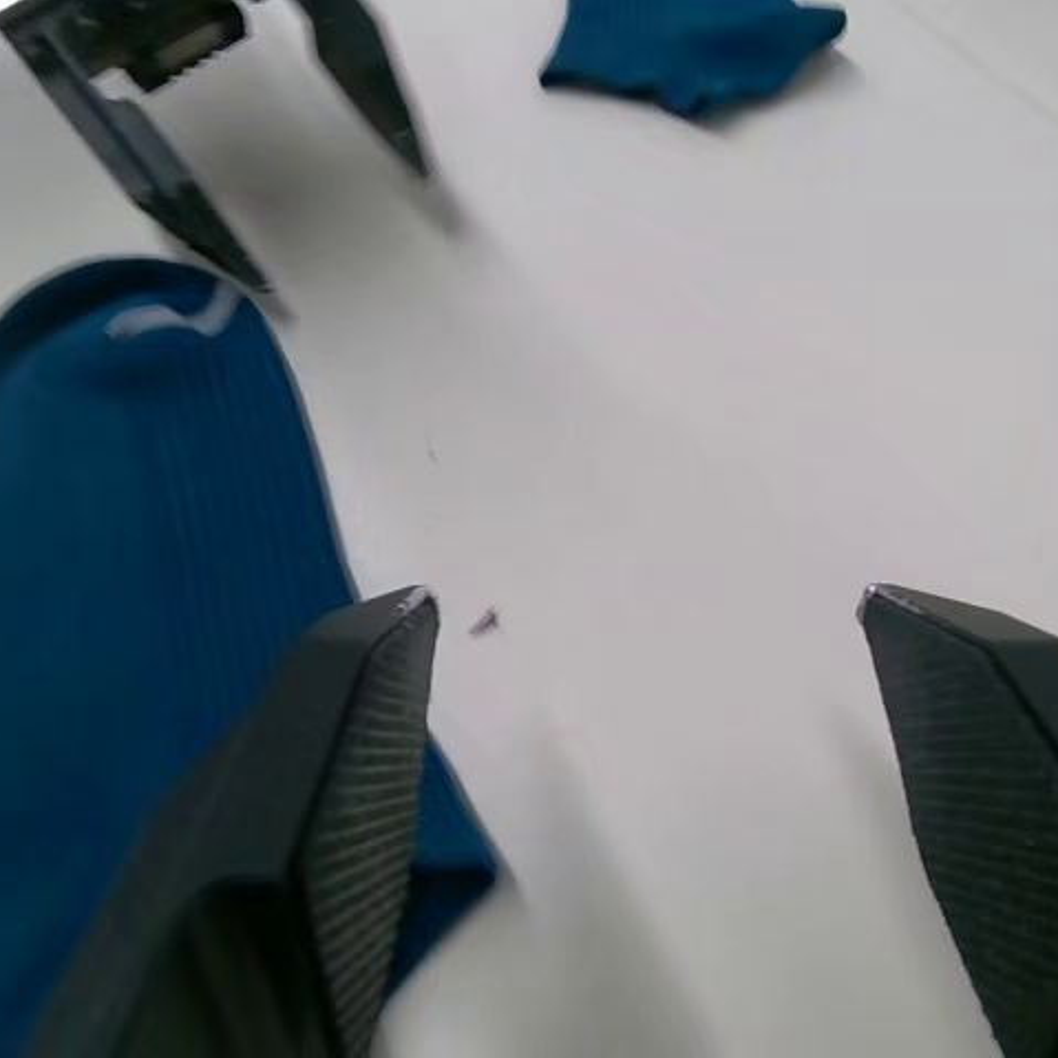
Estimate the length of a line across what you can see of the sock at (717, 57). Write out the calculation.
Real size: about 8.6 cm
Edges: (553, 57), (809, 57)
Size in pixels = 809 - 553 = 256 px
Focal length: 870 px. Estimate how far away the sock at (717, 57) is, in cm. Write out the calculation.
Distance = focal length * real size / size in pixels = 870 * 8.6 / 256 = 29.2 cm
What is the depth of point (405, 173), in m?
0.264
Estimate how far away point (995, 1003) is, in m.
0.072
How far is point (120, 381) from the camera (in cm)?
20.9
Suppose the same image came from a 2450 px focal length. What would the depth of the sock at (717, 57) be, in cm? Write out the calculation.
Distance = focal length * real size / size in pixels = 2450 * 8.6 / 256 = 82.3 cm
